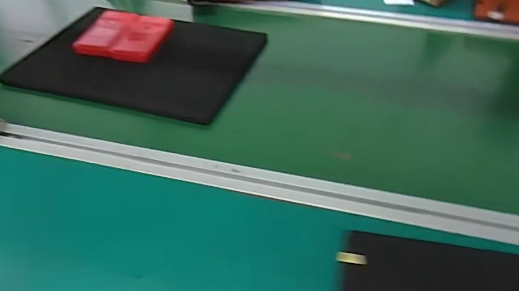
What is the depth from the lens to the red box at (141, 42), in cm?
69.3
